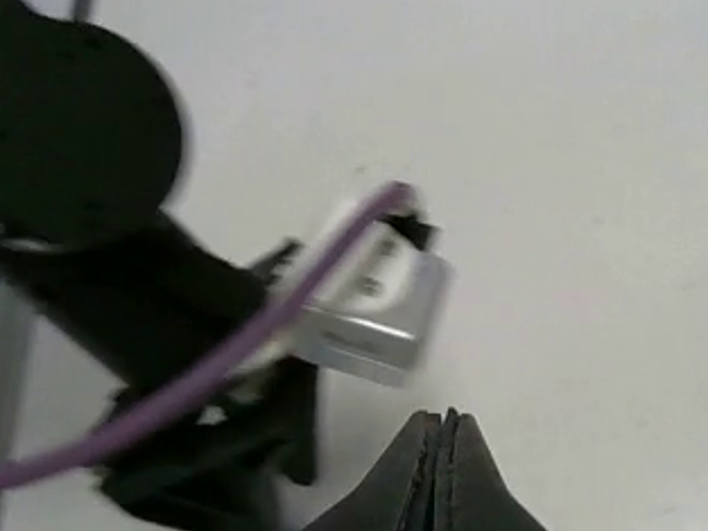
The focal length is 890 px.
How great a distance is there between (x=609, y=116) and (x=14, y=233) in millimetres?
379

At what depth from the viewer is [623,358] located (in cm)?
44.0

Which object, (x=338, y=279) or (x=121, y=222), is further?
(x=338, y=279)

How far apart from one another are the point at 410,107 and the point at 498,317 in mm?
170

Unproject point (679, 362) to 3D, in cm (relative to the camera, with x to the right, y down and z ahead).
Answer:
(16.5, 4.9, 43.0)

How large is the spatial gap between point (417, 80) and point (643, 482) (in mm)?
307

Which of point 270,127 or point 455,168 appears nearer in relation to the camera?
point 455,168

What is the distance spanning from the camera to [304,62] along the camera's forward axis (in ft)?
2.072

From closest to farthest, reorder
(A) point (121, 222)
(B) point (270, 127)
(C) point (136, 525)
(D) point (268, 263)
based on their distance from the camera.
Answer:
(A) point (121, 222) → (D) point (268, 263) → (C) point (136, 525) → (B) point (270, 127)

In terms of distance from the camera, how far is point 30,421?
20.98 inches

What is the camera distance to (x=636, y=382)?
0.431m

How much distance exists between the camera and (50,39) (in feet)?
0.796

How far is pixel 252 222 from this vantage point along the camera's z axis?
565 mm

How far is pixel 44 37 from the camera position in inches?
9.52

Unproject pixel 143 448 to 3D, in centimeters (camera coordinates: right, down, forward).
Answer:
(-7.6, 6.7, 33.3)

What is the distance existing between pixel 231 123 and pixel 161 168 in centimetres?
37.7

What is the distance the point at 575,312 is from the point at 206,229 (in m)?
0.240

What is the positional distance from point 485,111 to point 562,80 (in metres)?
0.053

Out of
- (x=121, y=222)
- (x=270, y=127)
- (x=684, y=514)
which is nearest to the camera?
(x=121, y=222)

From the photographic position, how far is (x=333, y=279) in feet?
0.897

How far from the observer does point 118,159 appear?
246mm

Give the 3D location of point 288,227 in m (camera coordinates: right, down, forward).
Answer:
(-0.038, -0.023, 0.554)

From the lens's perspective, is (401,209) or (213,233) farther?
(213,233)
